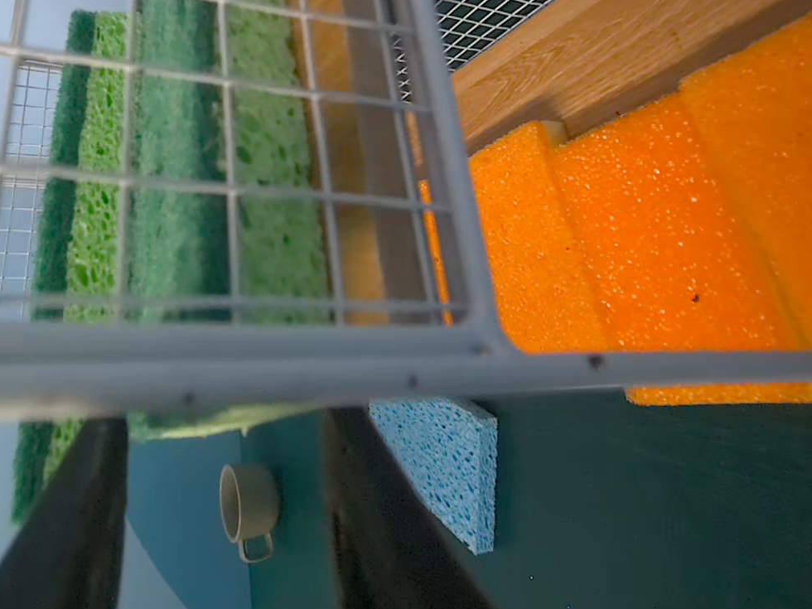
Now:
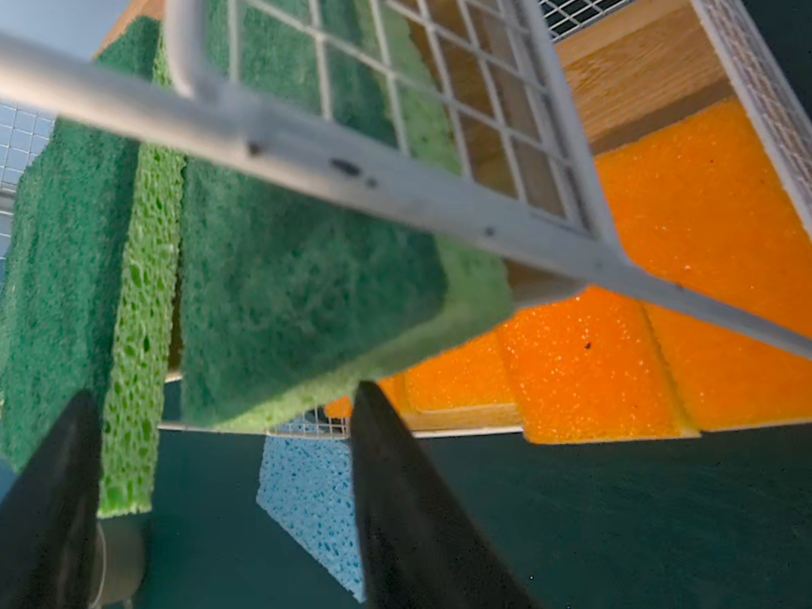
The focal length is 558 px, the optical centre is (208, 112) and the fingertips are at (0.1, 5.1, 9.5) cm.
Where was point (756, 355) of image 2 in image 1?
out of view
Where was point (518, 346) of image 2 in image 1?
[613, 299]
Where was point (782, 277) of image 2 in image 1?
out of view
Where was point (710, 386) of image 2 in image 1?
out of view
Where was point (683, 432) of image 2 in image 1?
out of view
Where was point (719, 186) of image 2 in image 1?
out of view
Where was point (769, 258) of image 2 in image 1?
out of view
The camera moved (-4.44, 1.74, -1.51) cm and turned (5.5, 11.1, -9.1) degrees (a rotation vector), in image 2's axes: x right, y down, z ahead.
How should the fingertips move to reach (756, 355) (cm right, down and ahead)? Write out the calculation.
Same point in image 1: out of view, so can't triangulate
Depth ≈ 21.9 cm
Right of the camera ≈ 21.5 cm
Down from the camera ≈ 9.0 cm
Offset = (right, down, depth) - fingertips = (21.5, 9.0, 21.9) - (0.1, 5.1, 9.5) = (21.4, 3.9, 12.4) cm
Between the fingers? no
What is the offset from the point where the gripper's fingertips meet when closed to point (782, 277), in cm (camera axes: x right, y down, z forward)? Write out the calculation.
Same point in image 1: out of view, so can't triangulate
Depth ≈ 21.9 cm
Right of the camera ≈ 22.6 cm
Down from the camera ≈ 6.2 cm
Offset = (right, down, depth) - fingertips = (22.6, 6.2, 21.9) - (0.1, 5.1, 9.5) = (22.5, 1.1, 12.4) cm
Between the fingers? no
